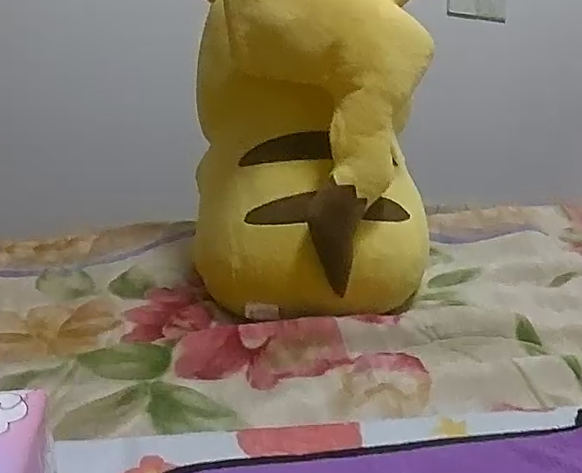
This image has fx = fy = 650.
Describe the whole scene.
A large yellow plush toy with brown stripes sits with its back to the camera on a fabric patterned with flowers and leaves. Behind it is a plain greyish wall. Part of a pink object is visible at the lower left, and something purple with a dark edge is at the lower right.
depth of the point at (7, 457)
Answer in millimetres.
257
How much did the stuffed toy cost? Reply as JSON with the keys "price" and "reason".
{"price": null, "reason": "The photo doesn't show what the toy cost, so I can't tell."}
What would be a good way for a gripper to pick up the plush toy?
Gently squeeze its soft body.
